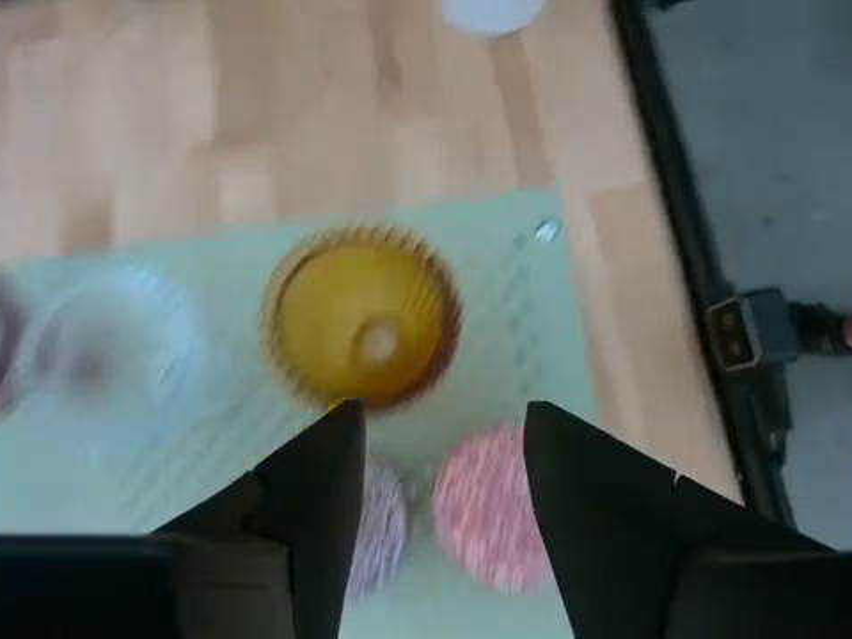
- gripper tip distance to the mauve cup located at column 382, row 522: 133 mm
- the amber cup located at column 361, row 320 left/right from fingers: 20 mm left
- the pink cup located at column 501, row 508 from gripper fingertips: 129 mm
- the amber cup located at column 361, row 320 along-axis offset from the gripper tips: 87 mm
